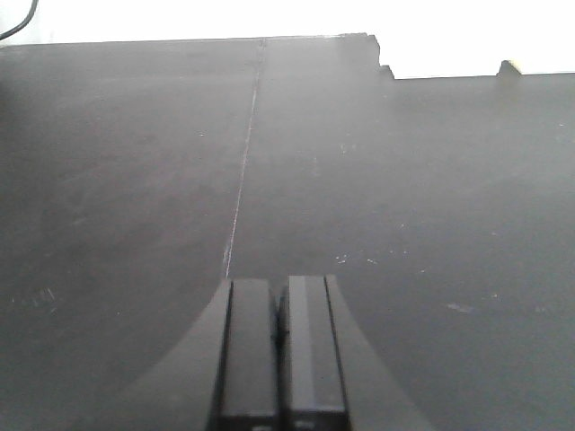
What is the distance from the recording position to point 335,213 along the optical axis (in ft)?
1.178

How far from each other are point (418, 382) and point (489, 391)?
0.036m

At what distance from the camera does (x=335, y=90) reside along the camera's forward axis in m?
0.555

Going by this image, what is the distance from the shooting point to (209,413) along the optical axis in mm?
67

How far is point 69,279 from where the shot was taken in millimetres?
313

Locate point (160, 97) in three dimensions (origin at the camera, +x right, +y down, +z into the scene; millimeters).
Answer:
(-150, -125, 562)

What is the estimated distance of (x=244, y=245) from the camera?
33.3 cm

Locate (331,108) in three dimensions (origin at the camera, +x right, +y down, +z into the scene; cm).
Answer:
(6.1, -10.2, 51.5)

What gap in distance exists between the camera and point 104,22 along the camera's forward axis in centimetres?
73.8

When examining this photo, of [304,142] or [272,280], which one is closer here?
[272,280]

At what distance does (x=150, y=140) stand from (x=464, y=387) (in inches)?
14.52

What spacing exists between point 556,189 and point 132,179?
368mm

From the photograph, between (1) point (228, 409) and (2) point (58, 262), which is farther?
(2) point (58, 262)

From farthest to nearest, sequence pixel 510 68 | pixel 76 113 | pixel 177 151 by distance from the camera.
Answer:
pixel 510 68 → pixel 76 113 → pixel 177 151

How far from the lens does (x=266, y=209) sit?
0.368 meters

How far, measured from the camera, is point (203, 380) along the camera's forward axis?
7.4 cm

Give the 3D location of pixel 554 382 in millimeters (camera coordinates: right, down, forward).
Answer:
(147, 99, 237)

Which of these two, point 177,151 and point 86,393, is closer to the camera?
point 86,393

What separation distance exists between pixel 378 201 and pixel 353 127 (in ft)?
0.434

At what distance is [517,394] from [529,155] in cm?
25.4

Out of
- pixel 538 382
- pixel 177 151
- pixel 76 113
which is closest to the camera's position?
pixel 538 382

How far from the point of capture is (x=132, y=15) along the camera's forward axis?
0.731 metres

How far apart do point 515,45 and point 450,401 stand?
45.9cm
